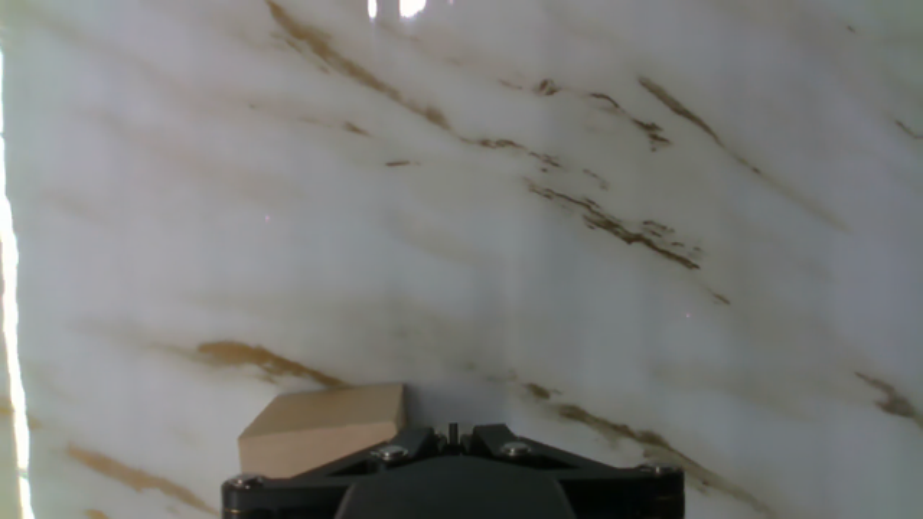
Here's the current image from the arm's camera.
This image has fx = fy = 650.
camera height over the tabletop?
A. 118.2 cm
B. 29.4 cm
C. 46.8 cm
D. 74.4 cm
B.
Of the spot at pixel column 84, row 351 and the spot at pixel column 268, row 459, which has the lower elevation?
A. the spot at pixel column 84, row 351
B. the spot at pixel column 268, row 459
A.
